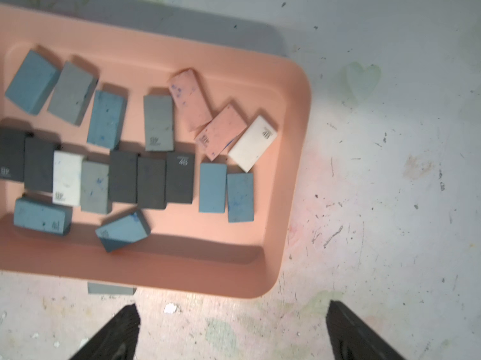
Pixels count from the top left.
what move, relative to the hand itself, reaches the pale eraser at (257,138)
Answer: right by 1.1 in, then up by 1.5 in, then forward by 5.4 in
Side offset from my fingertips to the blue eraser at (36,78)?
Answer: left by 6.5 in
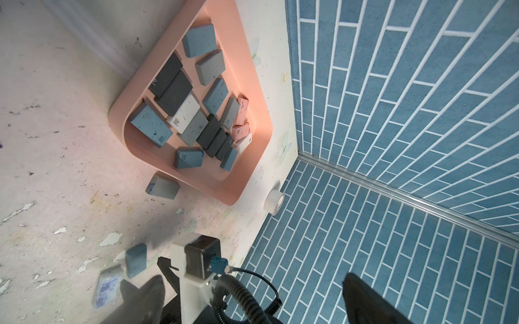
what move, relative to the hand itself, reaches the grey eraser at (199,123)
Answer: left by 3.0 in, then up by 1.2 in, then forward by 7.7 in
Side offset from my fingertips to the large blue eraser at (199,41)?
Answer: left by 2.5 in
